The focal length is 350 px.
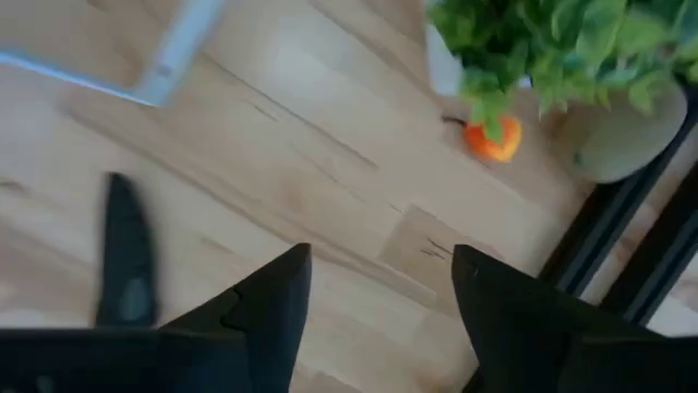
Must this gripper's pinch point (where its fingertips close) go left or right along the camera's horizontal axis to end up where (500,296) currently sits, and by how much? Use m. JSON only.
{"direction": "right", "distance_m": 0.023}

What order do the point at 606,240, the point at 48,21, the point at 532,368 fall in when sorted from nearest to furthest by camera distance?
the point at 532,368
the point at 48,21
the point at 606,240

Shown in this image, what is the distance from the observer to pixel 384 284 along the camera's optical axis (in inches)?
9.58

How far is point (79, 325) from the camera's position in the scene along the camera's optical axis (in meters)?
0.23

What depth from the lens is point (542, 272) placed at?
254 mm

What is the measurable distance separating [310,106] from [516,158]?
144mm

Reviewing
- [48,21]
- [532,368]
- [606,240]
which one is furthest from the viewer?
[606,240]

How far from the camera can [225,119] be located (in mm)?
221

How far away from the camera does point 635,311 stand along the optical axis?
250mm

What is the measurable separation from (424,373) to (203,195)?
0.643 ft

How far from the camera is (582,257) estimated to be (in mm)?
246

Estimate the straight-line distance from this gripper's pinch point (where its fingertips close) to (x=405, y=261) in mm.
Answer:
139

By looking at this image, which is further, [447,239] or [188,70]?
[447,239]

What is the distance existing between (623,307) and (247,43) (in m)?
0.31

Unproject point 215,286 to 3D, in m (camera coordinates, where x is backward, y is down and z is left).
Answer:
(-0.232, 0.058, 0.088)

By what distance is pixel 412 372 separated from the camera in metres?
0.25

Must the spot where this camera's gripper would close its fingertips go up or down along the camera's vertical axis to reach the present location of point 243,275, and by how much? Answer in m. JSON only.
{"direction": "down", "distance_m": 0.033}

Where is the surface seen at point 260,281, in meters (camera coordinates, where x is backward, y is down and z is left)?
(-0.079, 0.018, 0.020)

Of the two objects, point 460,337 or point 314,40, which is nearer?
point 314,40

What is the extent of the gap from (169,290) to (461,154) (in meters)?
0.21

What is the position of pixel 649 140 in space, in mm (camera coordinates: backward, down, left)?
(-203, -33, -173)

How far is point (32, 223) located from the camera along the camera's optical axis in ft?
0.71

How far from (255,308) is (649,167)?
27.5cm

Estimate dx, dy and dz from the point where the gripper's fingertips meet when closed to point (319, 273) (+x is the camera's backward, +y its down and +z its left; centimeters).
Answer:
(-12.9, 3.2, 3.1)

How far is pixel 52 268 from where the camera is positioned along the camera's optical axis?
0.22m

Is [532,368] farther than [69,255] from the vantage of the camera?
No

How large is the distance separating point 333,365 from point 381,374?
35 mm
